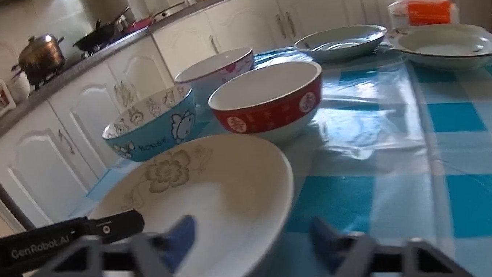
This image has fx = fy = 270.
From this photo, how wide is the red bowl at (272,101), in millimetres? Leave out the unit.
93
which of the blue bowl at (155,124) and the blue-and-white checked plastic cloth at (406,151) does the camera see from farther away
blue bowl
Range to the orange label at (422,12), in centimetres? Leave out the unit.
35.8
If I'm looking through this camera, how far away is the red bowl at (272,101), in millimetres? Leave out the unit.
211
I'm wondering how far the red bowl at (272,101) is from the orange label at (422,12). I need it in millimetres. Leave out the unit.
375
